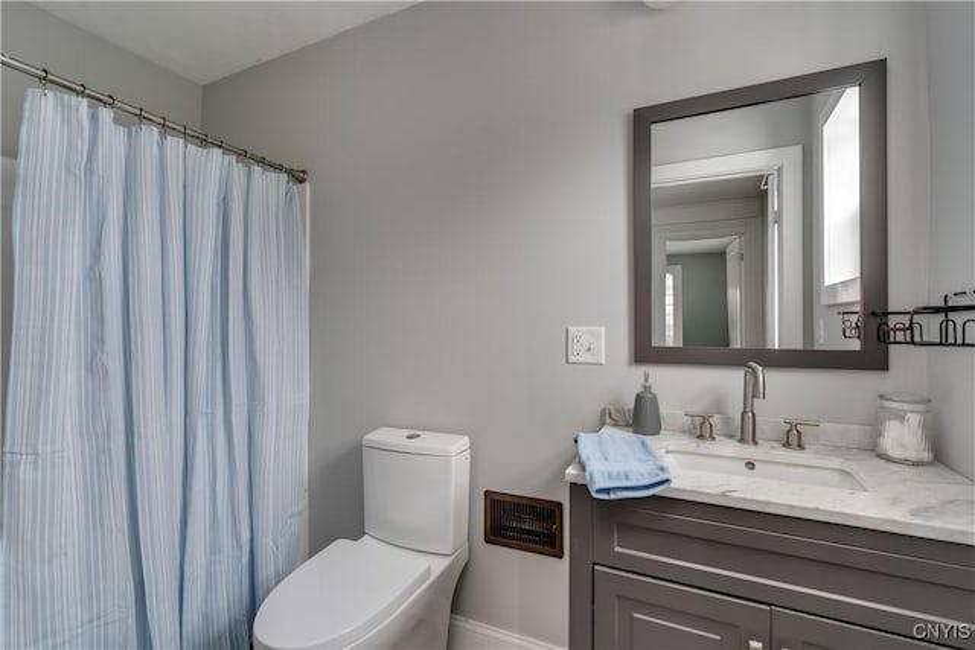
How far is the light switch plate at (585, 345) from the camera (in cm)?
143.6
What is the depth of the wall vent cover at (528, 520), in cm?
152.2
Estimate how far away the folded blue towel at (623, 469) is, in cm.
93.8
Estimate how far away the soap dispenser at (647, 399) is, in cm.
126.0
